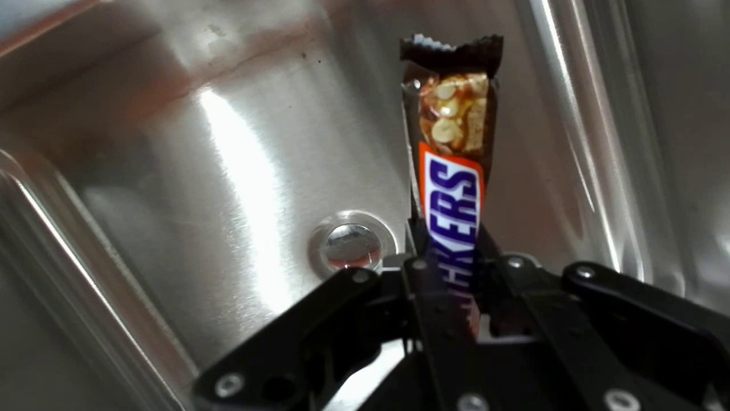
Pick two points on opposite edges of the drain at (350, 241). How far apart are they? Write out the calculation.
True size ~ 6.3 cm
Endpoints: (308, 247), (392, 236)
Size in the image = sqrt((392 - 308)**2 + (247 - 236)**2) = 85 px
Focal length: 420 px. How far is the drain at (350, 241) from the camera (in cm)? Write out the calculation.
Distance from the camera = focal length * true size / size in the image = 420 * 6.3 / 85 = 31.1 cm
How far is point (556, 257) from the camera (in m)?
0.288
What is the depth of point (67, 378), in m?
0.275
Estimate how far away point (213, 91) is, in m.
0.275
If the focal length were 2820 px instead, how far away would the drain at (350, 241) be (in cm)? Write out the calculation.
Distance from the camera = focal length * true size / size in the image = 2820 * 6.3 / 85 = 209.0 cm
